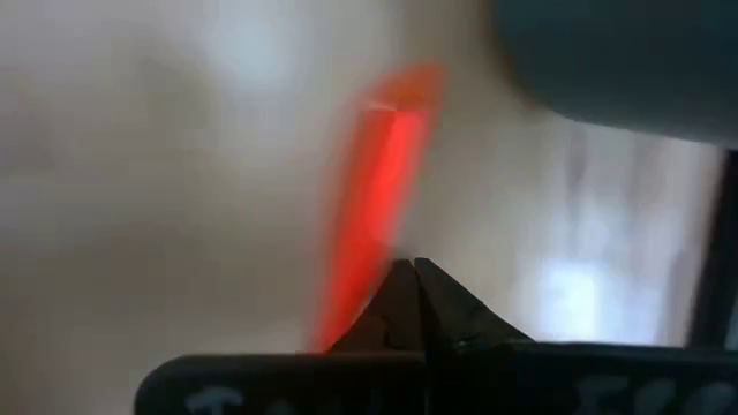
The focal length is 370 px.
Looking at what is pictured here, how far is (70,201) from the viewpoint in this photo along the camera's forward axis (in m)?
0.07

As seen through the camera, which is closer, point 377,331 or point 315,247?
point 377,331

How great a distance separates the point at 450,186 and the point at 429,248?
2.0cm

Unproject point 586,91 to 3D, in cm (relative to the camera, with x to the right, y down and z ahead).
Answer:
(6.0, -3.3, 10.3)

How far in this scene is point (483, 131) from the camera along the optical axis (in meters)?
0.11

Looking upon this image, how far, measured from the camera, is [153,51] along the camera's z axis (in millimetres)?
68

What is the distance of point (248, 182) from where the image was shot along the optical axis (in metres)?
0.08

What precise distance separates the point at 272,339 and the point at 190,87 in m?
0.06

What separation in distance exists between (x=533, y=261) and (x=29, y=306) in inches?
5.66

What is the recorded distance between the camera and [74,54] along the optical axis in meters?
0.06

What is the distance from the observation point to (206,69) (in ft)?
0.24

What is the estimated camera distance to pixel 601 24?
3.46 inches

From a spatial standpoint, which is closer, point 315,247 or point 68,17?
point 68,17

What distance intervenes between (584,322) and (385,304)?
139 mm

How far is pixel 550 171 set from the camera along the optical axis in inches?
5.33

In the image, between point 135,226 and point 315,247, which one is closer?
point 135,226

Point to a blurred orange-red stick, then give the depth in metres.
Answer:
(386, 173), 0.100 metres

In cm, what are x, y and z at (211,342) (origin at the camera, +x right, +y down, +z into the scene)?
(-3.6, 3.0, 8.5)
